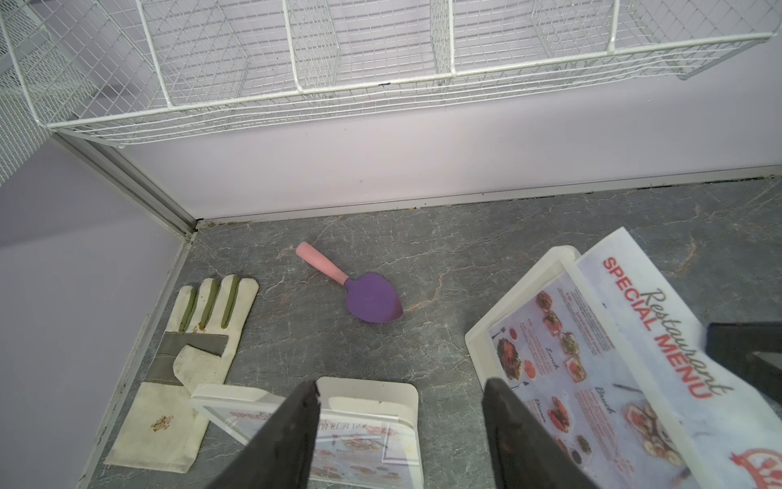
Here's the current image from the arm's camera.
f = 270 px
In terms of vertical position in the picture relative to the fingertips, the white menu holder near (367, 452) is further down.
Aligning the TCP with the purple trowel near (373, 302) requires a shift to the left.
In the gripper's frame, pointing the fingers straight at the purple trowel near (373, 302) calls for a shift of 1 in left and 8 in down.
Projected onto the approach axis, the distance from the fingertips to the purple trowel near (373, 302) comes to 11 in.
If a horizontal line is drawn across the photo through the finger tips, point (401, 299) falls above it.
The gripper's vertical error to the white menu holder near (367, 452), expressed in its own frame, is 6 in down.
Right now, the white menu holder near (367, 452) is 6 in from the gripper tips.
